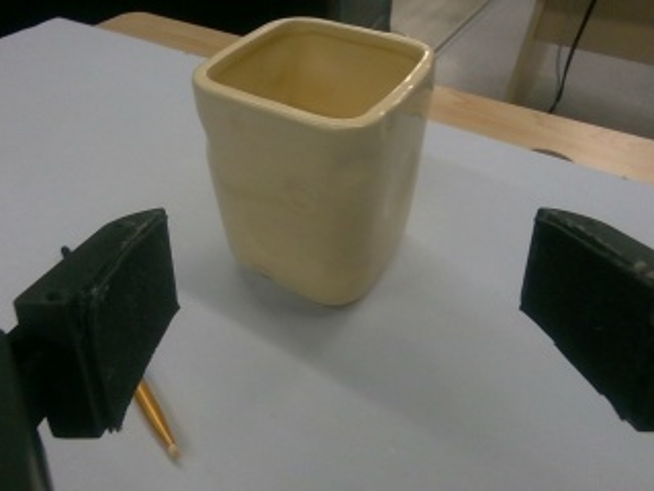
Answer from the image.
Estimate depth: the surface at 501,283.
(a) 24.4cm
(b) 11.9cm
a
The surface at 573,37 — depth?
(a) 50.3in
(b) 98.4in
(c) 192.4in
a
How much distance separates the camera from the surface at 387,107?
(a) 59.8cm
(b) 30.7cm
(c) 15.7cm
c
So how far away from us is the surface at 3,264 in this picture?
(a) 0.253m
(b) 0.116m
a
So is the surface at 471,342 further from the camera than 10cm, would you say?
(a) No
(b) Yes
b
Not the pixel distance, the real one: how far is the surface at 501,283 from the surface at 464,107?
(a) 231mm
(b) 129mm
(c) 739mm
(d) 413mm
a
